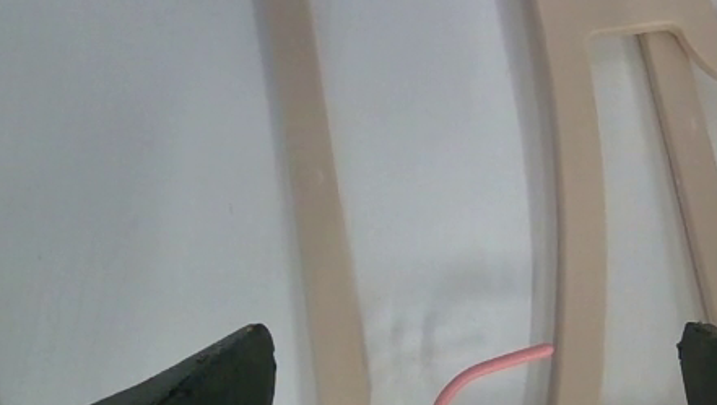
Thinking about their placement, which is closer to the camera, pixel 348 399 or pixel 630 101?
pixel 348 399

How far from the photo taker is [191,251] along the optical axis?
0.257 meters

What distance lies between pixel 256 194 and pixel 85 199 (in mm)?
58

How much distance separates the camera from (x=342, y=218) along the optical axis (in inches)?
10.14

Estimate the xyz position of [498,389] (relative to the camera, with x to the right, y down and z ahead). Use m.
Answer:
(0.050, 0.067, 0.240)

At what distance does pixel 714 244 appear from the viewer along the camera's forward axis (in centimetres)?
24.5

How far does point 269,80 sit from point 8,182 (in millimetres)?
95

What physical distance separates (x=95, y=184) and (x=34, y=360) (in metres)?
0.062

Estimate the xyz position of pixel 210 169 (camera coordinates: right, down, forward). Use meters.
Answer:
(-0.051, -0.011, 0.265)

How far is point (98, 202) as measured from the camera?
26.3 cm

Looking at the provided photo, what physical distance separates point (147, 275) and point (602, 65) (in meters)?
0.187

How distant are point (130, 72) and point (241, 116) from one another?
0.043 metres

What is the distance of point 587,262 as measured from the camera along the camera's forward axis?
0.247 m

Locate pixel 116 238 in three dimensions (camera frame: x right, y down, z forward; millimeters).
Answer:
(-82, 13, 260)

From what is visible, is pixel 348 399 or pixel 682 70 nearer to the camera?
pixel 348 399

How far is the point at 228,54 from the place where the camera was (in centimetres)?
27.7

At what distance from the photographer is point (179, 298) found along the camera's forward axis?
253mm

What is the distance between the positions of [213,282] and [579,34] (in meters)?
0.164

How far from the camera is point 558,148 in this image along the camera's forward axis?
0.842ft

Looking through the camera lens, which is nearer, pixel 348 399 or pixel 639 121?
pixel 348 399

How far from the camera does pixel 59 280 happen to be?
0.256 metres
